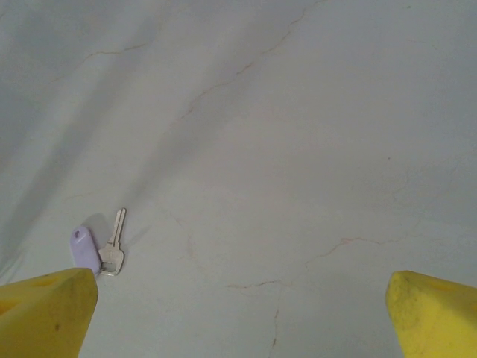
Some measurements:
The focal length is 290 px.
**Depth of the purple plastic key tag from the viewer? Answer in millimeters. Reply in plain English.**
Maybe 234 mm.

